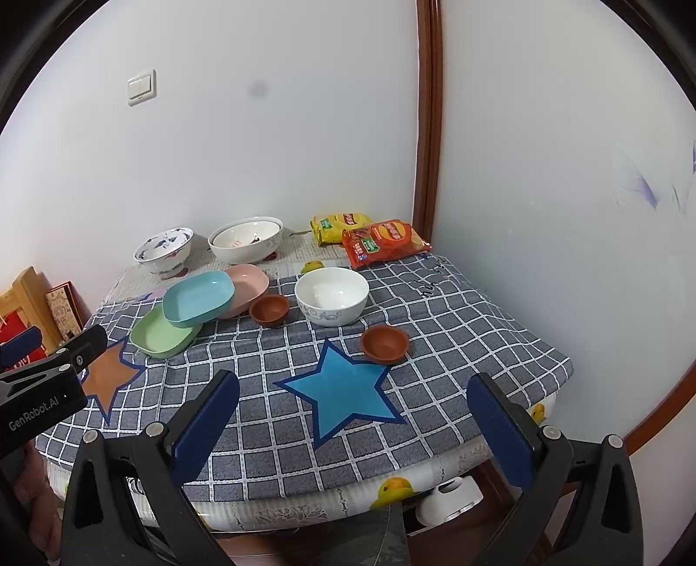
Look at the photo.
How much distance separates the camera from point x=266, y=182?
around 26.3 in

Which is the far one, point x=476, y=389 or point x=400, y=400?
point x=400, y=400

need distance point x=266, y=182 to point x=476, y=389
around 28.8 in

